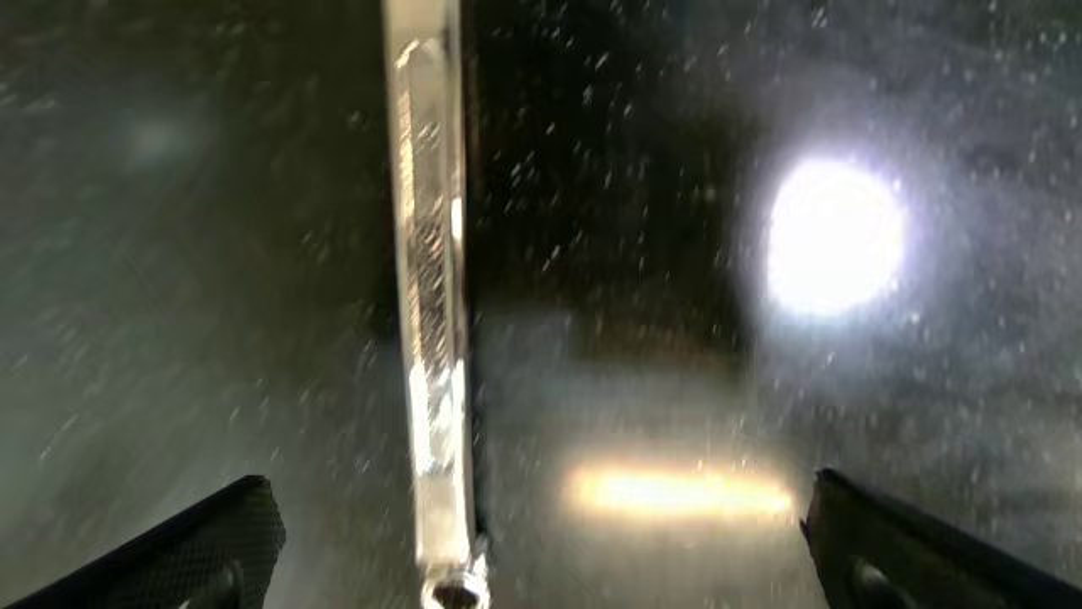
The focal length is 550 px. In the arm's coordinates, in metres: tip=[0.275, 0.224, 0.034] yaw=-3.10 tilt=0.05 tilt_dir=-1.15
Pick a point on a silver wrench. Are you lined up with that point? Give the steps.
Silver wrench: pixel (430, 305)
Where the gripper would land: (540, 418)
Error right in the picture ≈ -0.023 m
Error up in the picture ≈ 0.027 m
Picture right, in the arm's axes = (cos(yaw), sin(yaw)) = (cos(-3.10), sin(-3.10)) = (-0.999, -0.042)
Picture up, in the arm's axes = (-sin(yaw), cos(yaw)) = (0.042, -0.999)
Move = error right · picture right + error up · picture up = -0.023 · (-0.999, -0.042) + 0.027 · (0.042, -0.999) = (0.024, -0.026) m
New position = tip + move = (0.275, 0.224) + (0.024, -0.026) = (0.299, 0.198) m
Distance to move = √(0.024² + (-0.026)²) = 0.035 m
Lined up (within 0.02 m)? 0.035 ≥ 0.02, so no
